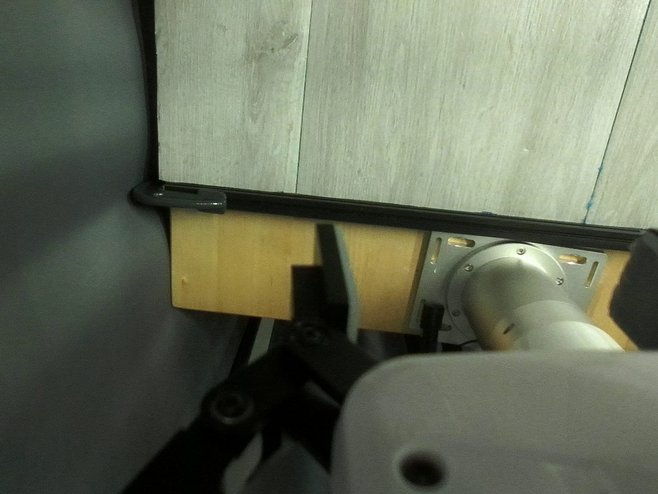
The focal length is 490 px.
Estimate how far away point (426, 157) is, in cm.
51.4
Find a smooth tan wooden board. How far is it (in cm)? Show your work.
Position in the image: (465, 88)
Endpoints: (305, 85), (615, 111)
Span in pixels = sqrt((615 - 305)^2 + (111 - 85)^2) = 311 px
Physical span ≈ 30.3 cm
Depth = focal length * physical span / span in pixels = 490 * 30.3 / 311 = 47.7 cm
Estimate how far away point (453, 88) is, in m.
0.489
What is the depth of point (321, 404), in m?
0.105
